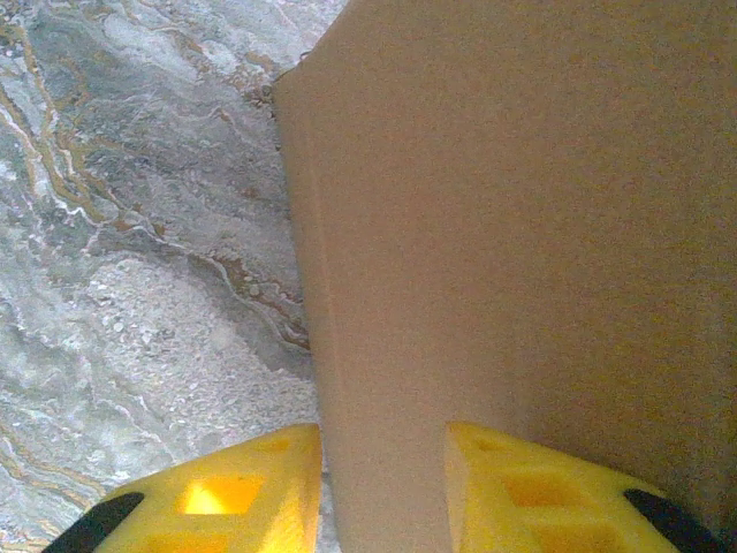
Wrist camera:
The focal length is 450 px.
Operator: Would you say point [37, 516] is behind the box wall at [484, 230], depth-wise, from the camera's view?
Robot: Yes
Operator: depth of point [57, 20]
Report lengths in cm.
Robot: Estimated at 17.4cm.
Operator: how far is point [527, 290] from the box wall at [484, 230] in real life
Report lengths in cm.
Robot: Roughly 1.6cm in a straight line.
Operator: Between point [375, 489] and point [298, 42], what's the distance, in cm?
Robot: About 22.2cm, straight-line.
